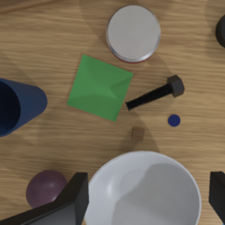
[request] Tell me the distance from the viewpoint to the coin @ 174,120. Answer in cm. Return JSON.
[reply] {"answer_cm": 32.0}
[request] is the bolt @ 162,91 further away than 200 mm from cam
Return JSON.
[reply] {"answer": true}
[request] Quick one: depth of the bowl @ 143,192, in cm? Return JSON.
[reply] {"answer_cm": 34.3}
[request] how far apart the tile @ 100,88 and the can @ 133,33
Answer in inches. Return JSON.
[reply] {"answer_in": 4.1}
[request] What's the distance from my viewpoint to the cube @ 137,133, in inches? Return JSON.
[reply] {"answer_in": 12.2}
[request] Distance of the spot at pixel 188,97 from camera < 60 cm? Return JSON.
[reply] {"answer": true}
